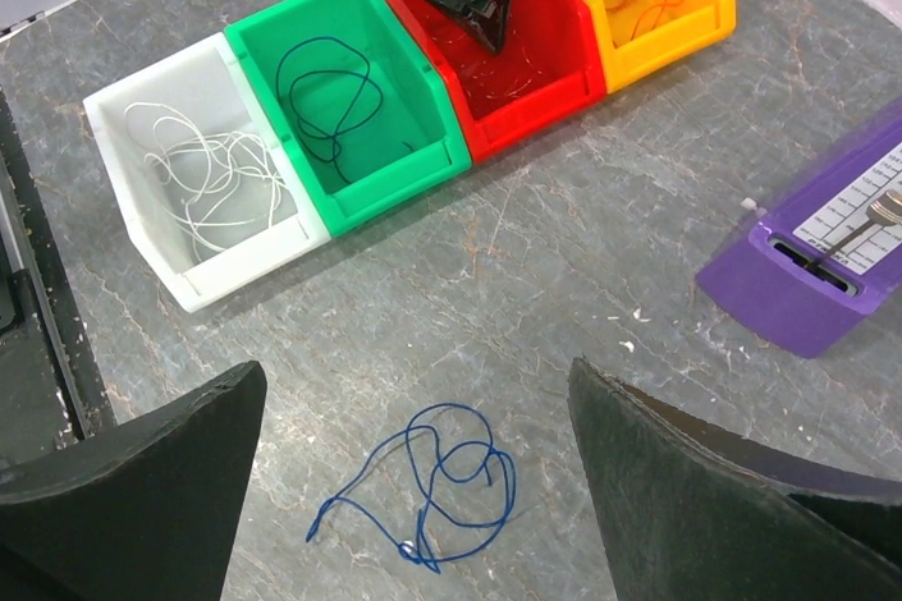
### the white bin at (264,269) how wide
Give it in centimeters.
12.0

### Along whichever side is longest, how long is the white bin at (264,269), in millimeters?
186

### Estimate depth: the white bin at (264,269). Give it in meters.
0.410

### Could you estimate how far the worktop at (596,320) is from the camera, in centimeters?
39.9

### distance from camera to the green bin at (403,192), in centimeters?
41.3

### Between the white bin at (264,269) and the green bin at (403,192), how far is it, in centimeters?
11.8

